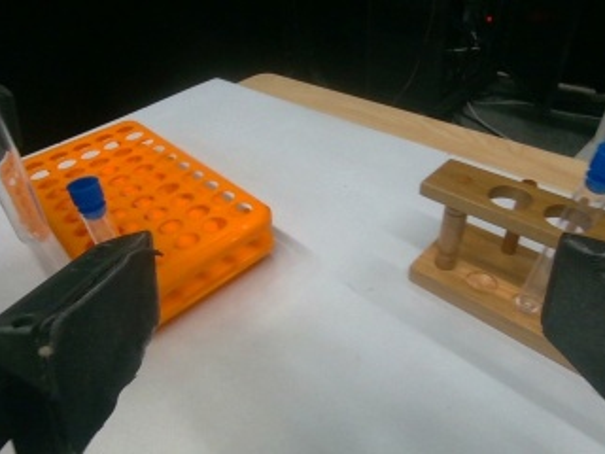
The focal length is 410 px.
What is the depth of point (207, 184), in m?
0.336
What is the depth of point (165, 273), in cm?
25.4
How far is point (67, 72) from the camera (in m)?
1.016
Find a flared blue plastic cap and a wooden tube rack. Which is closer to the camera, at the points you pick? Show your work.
Flared blue plastic cap: at (84, 188), depth ≈ 20.9 cm
Wooden tube rack: at (471, 269), depth ≈ 27.9 cm
Compare the depths: 20.9 < 27.9
Closer to the camera: flared blue plastic cap
